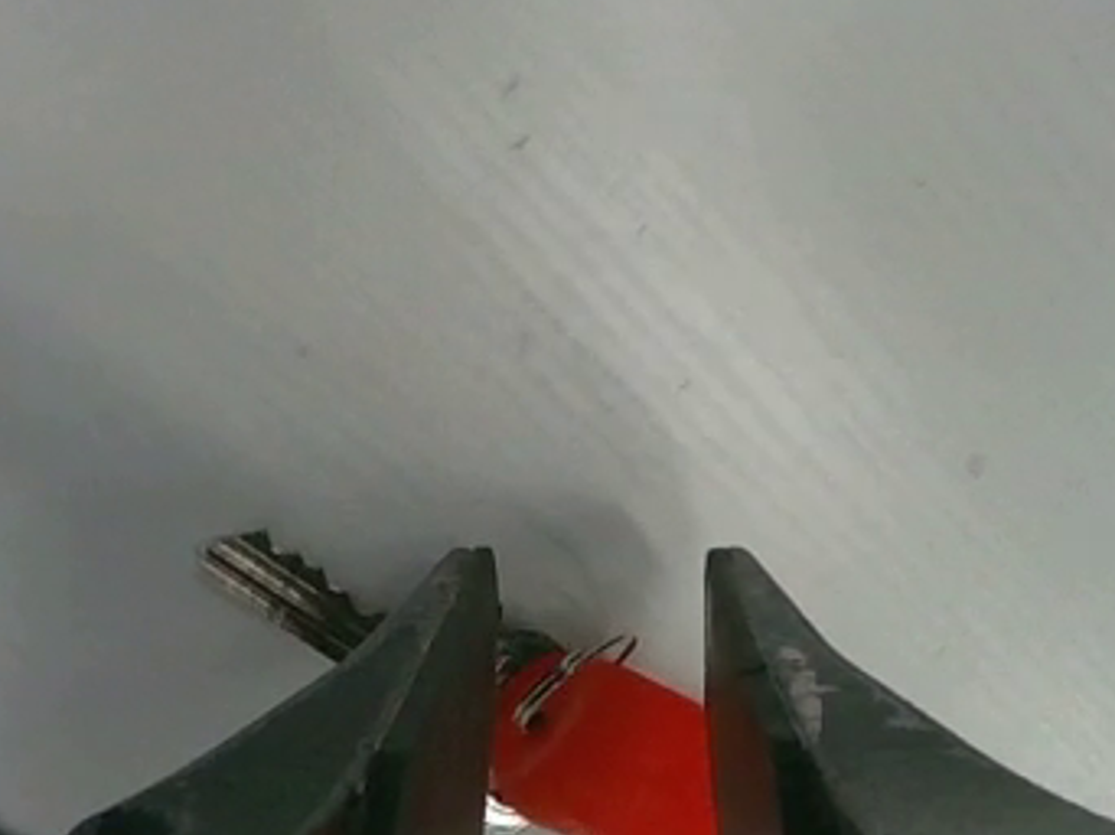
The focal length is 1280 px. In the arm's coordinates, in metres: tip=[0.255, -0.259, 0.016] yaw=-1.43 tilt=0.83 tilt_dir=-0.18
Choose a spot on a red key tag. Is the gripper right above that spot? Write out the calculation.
Red key tag: pixel (598, 745)
Going straight down, the gripper lands at: (577, 562)
Offset right in the image ≈ 0.001 m
Offset up in the image ≈ -0.021 m
Image right, in the arm's axes = (cos(yaw), sin(yaw)) = (cos(-1.43), sin(-1.43)) = (0.140, -0.990)
Image up, in the arm's axes = (-sin(yaw), cos(yaw)) = (0.990, 0.140)
Move = offset right × image right + offset up × image up = 0.001 × (0.140, -0.990) + (-0.021) × (0.990, 0.140) = (-0.021, -0.004) m
Target = tip + move = (0.255, -0.259) + (-0.021, -0.004) = (0.234, -0.263) m
Length of the move = √((-0.021)² + (-0.004)²) = 0.021 m
Lined up (within 0.02 m)? 0.021 ≥ 0.02, so no
